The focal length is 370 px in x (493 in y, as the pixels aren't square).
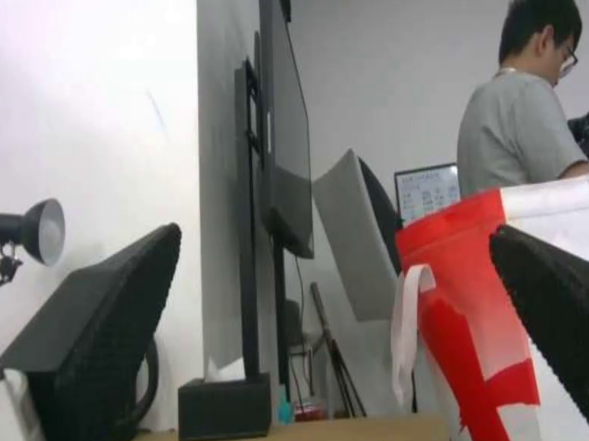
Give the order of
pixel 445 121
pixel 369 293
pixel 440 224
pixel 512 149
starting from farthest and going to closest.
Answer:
pixel 445 121
pixel 369 293
pixel 512 149
pixel 440 224

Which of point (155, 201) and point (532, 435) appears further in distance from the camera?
point (155, 201)

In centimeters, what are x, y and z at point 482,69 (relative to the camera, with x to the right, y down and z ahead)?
(174.2, -105.1, 336.9)

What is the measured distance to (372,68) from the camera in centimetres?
360.7

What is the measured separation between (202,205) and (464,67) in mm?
3173

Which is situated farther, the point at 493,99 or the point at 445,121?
the point at 445,121

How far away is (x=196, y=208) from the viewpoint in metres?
1.045

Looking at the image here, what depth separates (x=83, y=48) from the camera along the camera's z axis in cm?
118.3

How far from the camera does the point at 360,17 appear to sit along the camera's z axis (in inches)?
146.68

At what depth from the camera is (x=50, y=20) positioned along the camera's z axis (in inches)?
47.95

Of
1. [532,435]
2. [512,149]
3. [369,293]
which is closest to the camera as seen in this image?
[532,435]

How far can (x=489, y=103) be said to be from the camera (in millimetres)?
1110

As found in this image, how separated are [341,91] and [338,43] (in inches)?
15.29

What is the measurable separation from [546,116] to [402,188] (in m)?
1.333

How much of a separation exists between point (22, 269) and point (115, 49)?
0.563 metres

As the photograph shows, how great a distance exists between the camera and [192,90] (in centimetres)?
109.8

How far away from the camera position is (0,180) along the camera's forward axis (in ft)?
3.845

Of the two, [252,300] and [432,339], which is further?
[252,300]

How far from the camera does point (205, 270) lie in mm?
1050

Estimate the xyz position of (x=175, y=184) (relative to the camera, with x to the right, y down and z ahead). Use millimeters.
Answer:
(-338, -77, 1066)

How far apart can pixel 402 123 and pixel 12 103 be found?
2.989 metres

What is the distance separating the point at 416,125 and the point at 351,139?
1.990 ft

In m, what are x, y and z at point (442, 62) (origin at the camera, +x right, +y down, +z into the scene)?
(1.406, -1.123, 3.464)
